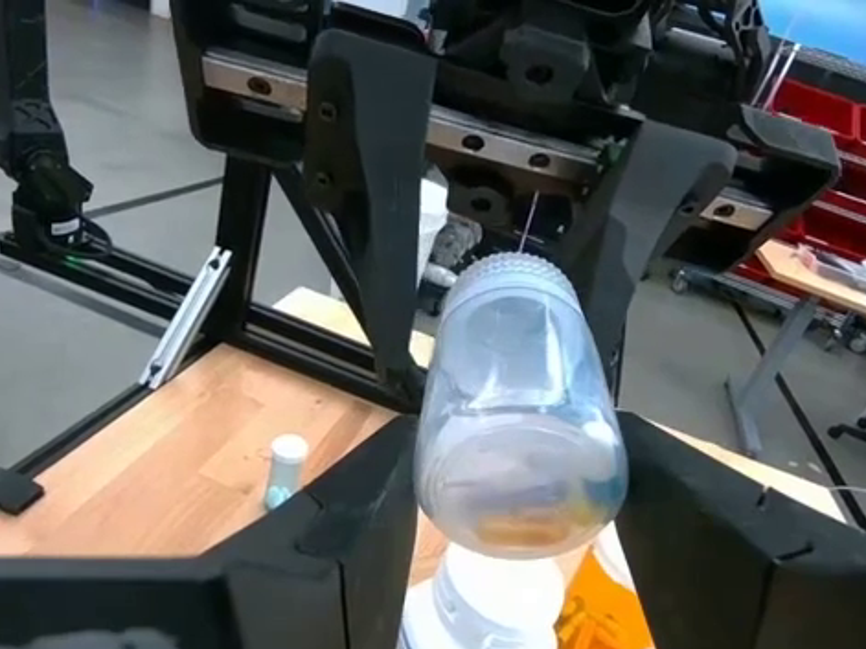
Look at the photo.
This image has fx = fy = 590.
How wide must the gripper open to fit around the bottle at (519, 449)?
0.030 m
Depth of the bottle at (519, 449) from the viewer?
0.087 m
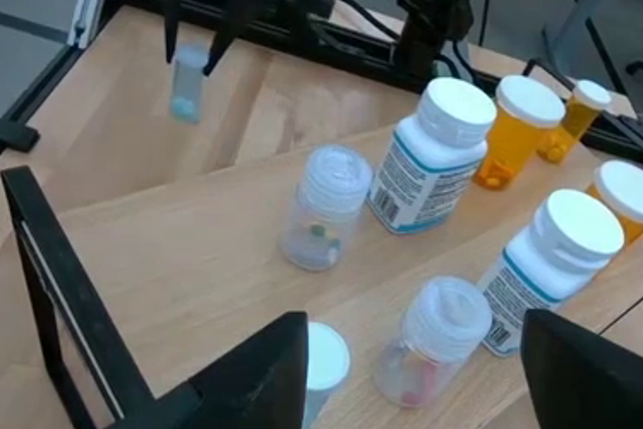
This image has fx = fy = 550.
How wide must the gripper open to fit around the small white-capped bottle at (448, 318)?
0.030 m
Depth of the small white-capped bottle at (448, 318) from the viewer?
0.217 m
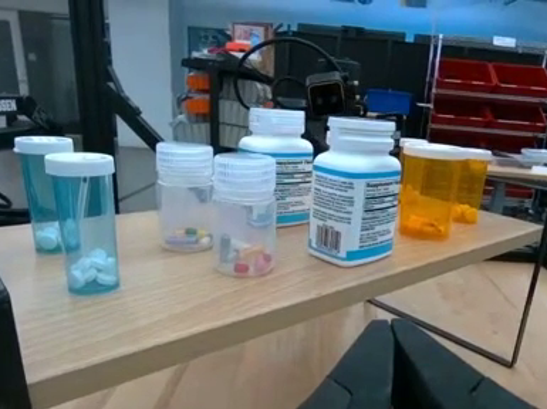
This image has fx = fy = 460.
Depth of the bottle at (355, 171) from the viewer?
0.248 m
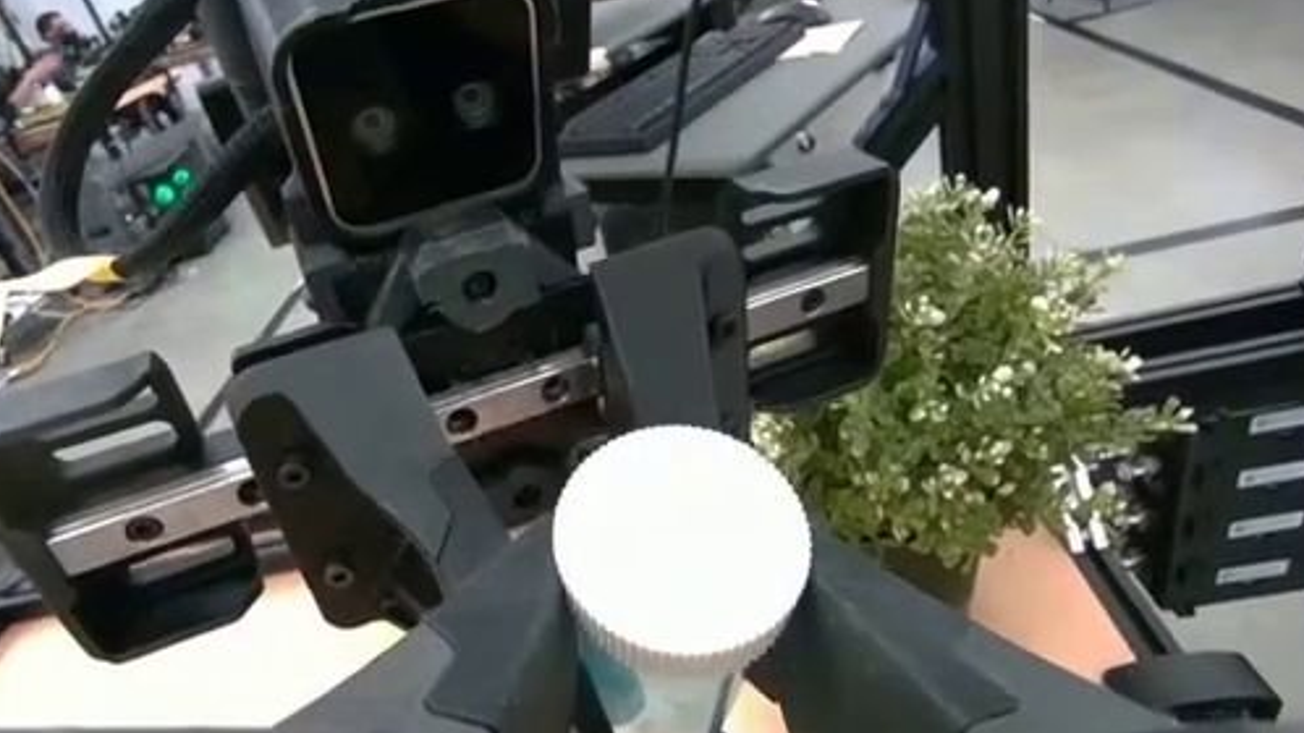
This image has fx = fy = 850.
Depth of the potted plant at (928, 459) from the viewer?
0.312 m
